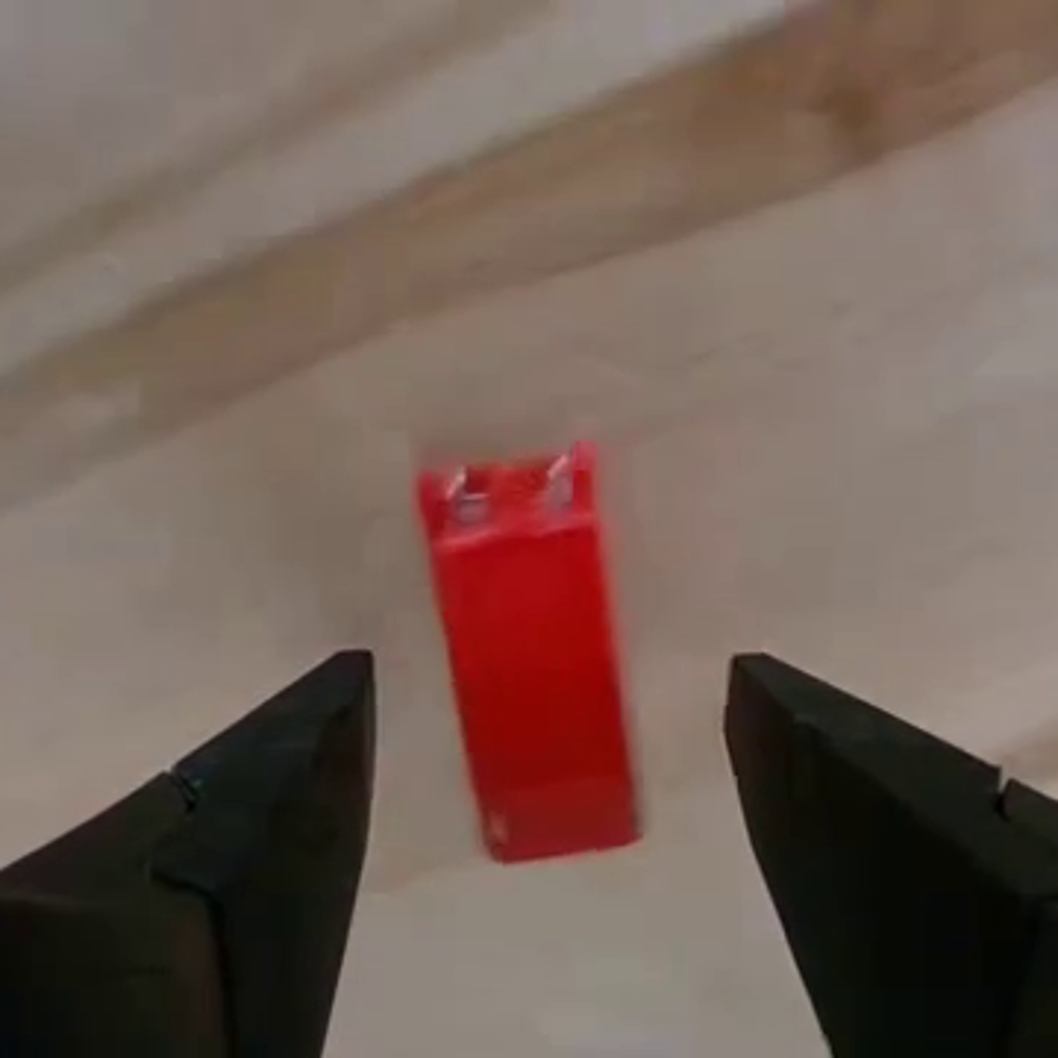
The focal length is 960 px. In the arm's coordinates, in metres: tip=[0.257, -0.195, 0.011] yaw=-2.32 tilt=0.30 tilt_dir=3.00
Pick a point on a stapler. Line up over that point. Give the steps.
Stapler: pixel (530, 653)
Where the gripper would land: (550, 703)
Gap right in the picture ≈ -0.004 m
Gap up in the picture ≈ 0.014 m
Picture right, in the arm's axes = (cos(yaw), sin(yaw)) = (cos(-2.32), sin(-2.32)) = (-0.681, -0.732)
Picture up, in the arm's axes = (-sin(yaw), cos(yaw)) = (0.732, -0.681)
Move = gap right × picture right + gap up × picture up = -0.004 × (-0.681, -0.732) + 0.014 × (0.732, -0.681) = (0.013, -0.007) m
New position = tip + move = (0.257, -0.195) + (0.013, -0.007) = (0.270, -0.202) m
Distance to move = √(0.013² + (-0.007)²) = 0.015 m
Lined up before moving (within 0.02 m)? 0.015 < 0.02, so yes
